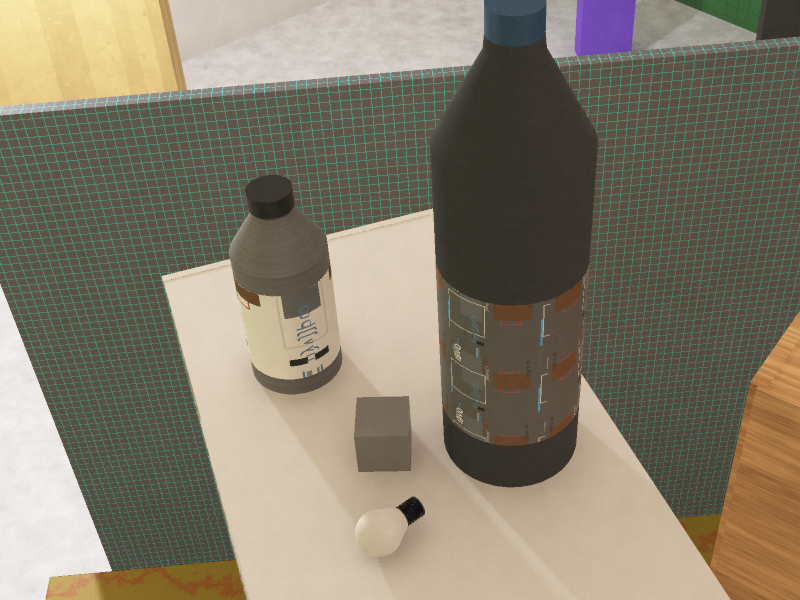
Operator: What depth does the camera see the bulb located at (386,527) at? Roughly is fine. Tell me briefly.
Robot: Approximately 26 inches.
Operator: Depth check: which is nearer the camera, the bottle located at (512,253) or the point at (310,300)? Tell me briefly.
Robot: Looks like the bottle located at (512,253).
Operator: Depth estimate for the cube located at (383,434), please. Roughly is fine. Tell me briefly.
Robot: The camera is 27 inches from the cube located at (383,434).
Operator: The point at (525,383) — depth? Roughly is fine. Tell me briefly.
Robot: 25 inches from the camera.
